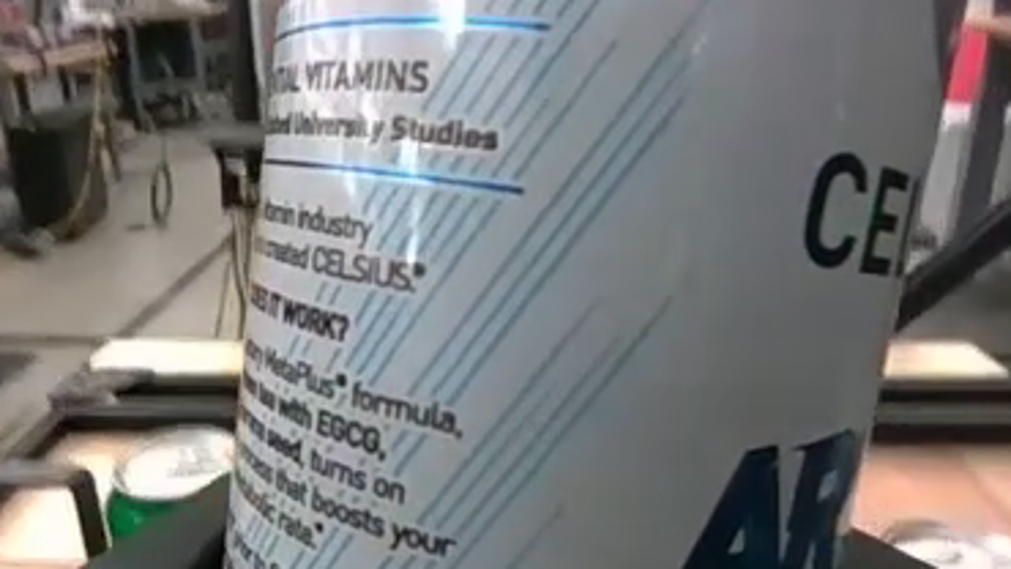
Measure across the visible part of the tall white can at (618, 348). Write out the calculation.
Actual size ≈ 5.1 cm
Endpoints: (250, 316), (882, 372)
Size in the image = √((882 - 250)² + (372 - 316)²) = 634 px
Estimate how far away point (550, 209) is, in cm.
6.0
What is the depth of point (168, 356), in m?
0.755
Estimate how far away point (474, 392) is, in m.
0.063
